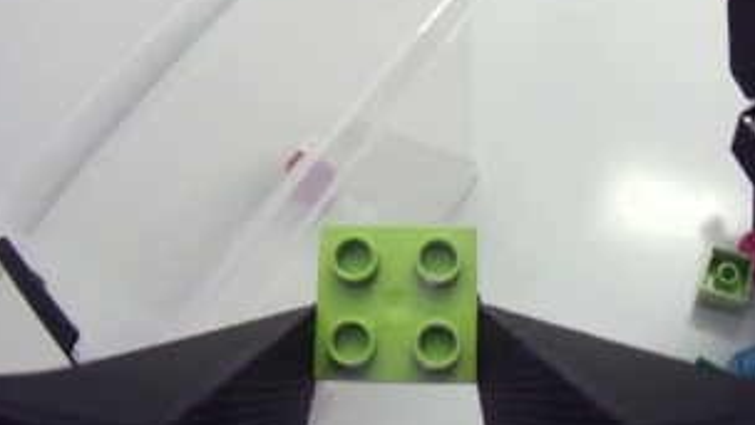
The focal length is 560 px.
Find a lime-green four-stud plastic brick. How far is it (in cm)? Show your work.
Pixel: (398, 272)
Edges: (317, 302), (476, 305)
Apparent span = √((476 - 317)² + (305 - 302)²) = 159 px
Physical span ≈ 2.9 cm
Distance from the camera = focal length · physical span / apparent span = 560 · 2.9 / 159 = 10.2 cm
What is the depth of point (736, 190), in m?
0.347
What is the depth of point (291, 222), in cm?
21.9
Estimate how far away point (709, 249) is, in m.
0.306
